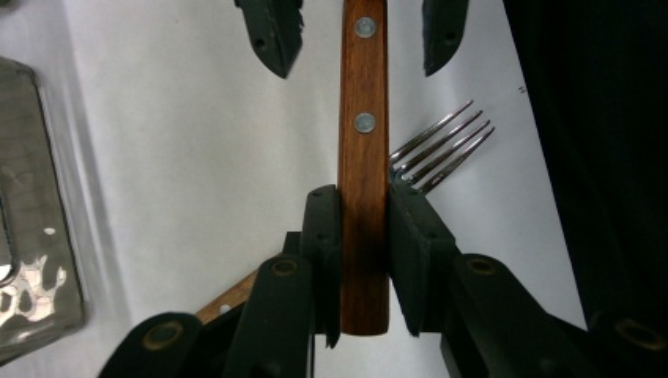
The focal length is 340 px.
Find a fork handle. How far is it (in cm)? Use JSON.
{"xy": [363, 147], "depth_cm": 8.4}
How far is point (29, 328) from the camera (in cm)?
15.3
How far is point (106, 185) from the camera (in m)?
0.183
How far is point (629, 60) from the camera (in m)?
0.164
